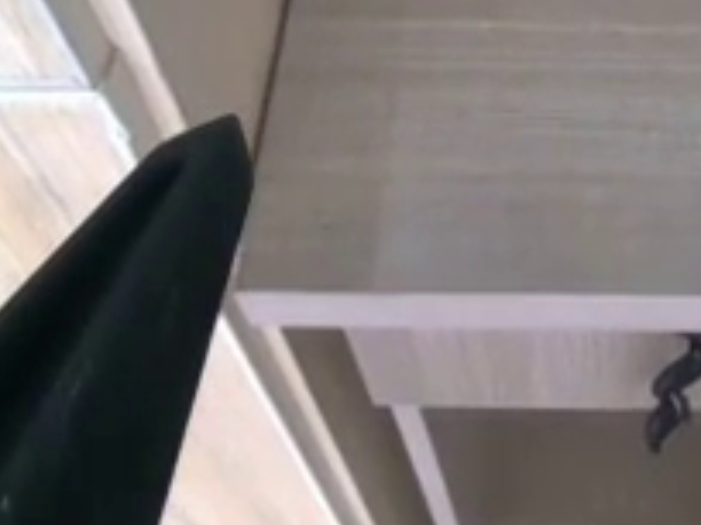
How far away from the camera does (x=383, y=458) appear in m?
0.723

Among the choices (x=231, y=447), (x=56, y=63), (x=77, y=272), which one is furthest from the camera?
(x=231, y=447)

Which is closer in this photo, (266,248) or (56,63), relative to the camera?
(56,63)

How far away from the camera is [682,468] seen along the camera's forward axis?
0.964 m

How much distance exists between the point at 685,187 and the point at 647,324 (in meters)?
0.056

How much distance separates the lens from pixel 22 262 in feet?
1.420

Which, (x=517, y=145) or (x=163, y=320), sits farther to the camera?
(x=517, y=145)

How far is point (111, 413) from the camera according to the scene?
100 millimetres

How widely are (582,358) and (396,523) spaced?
378 mm

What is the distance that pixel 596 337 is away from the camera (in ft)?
1.472

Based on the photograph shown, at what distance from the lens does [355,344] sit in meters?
0.495

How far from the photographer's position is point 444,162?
44.3 cm

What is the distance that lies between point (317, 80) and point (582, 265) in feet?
0.455

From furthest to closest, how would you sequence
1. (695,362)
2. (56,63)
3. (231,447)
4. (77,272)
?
(231,447)
(695,362)
(56,63)
(77,272)

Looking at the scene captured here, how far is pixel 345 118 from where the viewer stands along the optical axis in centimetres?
46.1

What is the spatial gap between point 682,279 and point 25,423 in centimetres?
33.7

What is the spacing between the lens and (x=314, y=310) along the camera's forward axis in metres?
0.433

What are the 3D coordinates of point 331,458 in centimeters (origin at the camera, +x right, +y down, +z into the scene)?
(-0.5, 10.6, 63.0)

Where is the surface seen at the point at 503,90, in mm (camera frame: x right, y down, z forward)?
(64, -70, 456)

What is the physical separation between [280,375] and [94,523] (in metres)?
0.429

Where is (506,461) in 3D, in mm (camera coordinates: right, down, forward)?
(141, 174, 985)

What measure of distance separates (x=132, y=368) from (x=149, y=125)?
0.276m
